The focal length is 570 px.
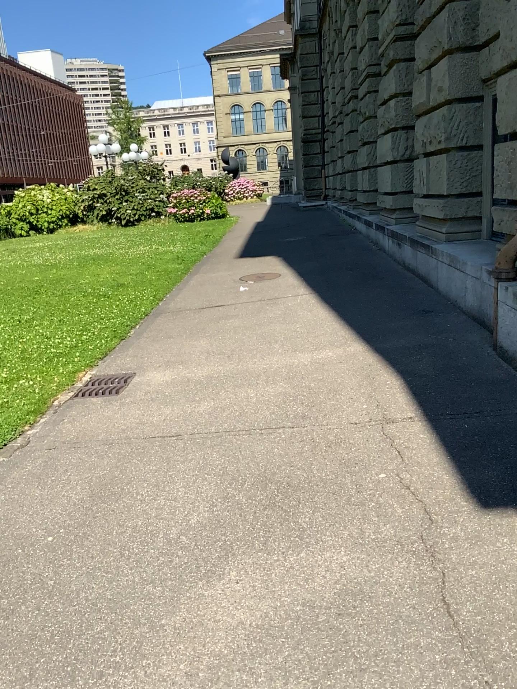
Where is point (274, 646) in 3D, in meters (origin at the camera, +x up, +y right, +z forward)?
(-1.01, 0.06, 1.87)

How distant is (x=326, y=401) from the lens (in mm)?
3879

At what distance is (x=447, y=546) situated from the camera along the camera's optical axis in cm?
225

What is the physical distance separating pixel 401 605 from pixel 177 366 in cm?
324

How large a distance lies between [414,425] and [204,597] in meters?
1.71

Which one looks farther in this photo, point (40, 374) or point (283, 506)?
point (40, 374)

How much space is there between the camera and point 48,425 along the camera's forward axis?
3.93 meters

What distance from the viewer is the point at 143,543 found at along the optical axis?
248 centimetres

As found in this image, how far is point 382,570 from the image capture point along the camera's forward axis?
217cm

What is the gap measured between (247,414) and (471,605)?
81.0 inches

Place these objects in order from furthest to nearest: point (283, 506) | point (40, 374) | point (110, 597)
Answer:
point (40, 374), point (283, 506), point (110, 597)

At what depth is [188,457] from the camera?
129 inches

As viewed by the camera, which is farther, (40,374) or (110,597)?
(40,374)

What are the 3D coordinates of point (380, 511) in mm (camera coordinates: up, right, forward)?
(-772, 541, 2533)

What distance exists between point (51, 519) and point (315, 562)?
1312 mm

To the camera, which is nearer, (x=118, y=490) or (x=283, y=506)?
(x=283, y=506)

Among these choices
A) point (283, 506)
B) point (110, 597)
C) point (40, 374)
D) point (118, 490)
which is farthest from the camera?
point (40, 374)

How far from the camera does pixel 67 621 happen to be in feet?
6.80

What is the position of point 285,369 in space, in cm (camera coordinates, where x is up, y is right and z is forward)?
(-25, 22, 458)

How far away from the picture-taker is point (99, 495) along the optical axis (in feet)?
9.60

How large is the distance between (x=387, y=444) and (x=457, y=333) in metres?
2.08

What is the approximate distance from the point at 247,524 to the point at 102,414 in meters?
1.85

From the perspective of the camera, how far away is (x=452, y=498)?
2.56m
